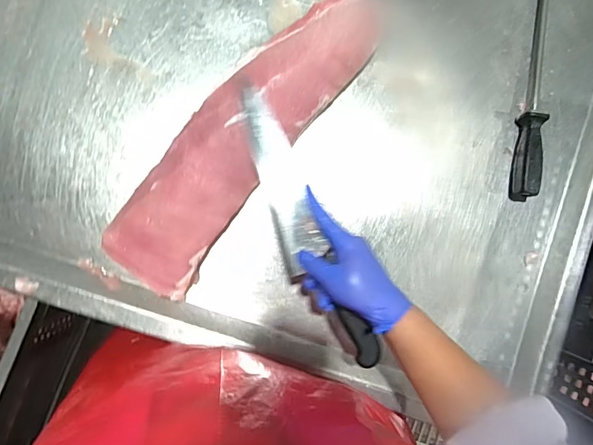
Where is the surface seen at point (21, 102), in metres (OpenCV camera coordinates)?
(-0.353, -0.156, 0.555)

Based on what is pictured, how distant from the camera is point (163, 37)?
22.35 inches

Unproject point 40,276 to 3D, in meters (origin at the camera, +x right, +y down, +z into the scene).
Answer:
(-0.311, 0.065, 0.530)

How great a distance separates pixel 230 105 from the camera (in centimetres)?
51.4

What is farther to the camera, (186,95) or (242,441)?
(186,95)

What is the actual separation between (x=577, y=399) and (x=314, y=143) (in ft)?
1.630

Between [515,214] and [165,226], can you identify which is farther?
[515,214]

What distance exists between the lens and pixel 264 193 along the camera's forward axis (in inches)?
22.51

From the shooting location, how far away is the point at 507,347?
58.7 cm

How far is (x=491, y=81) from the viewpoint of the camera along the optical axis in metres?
0.592

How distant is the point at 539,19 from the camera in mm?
594

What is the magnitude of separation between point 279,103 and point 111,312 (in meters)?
0.335

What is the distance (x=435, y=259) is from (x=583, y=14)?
0.450 meters

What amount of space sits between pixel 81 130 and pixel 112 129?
0.039m

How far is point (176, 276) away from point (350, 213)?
24.2 cm

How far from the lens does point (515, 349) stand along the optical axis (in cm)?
58.7

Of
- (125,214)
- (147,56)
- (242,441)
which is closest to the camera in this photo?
(242,441)

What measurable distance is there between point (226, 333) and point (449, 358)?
0.920ft

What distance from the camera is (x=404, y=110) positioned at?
0.588 metres

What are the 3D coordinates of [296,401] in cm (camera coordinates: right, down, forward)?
(0.1, 14.8, 34.8)

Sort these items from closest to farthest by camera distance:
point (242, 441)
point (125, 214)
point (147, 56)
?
point (242, 441) < point (125, 214) < point (147, 56)

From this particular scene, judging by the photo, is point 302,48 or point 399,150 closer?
point 302,48

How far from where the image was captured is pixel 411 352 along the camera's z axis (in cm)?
41.3
